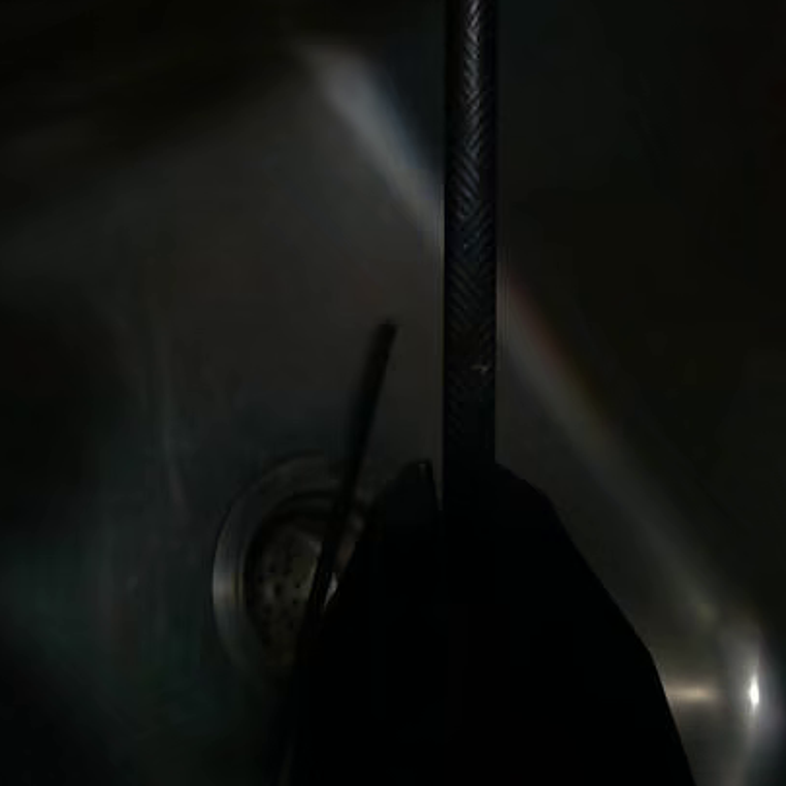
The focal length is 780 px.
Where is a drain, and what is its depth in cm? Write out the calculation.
Pixel: (276, 523)
Endpoints: (239, 669), (290, 462)
Size in pixels = sqrt((290 - 239)^2 + (669 - 462)^2) = 213 px
Real size ≈ 7.8 cm
Depth = focal length * real size / size in pixels = 780 * 7.8 / 213 = 28.6 cm
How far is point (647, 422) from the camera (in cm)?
37.2
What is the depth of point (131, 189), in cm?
29.6
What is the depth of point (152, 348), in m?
0.288
